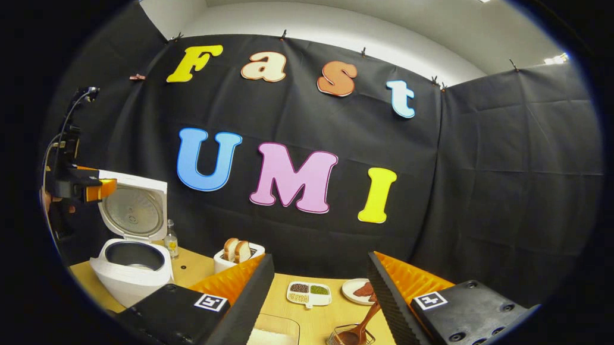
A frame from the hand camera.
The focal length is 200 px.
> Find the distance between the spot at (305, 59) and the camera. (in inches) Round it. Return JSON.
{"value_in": 34}
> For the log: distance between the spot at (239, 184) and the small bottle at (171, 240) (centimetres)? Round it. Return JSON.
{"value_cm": 41}
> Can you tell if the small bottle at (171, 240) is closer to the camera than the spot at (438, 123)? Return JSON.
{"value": true}
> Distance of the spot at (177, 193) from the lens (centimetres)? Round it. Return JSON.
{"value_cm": 75}
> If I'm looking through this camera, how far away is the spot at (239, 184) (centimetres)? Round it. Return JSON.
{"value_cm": 80}
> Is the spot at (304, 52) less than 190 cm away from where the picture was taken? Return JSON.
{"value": true}
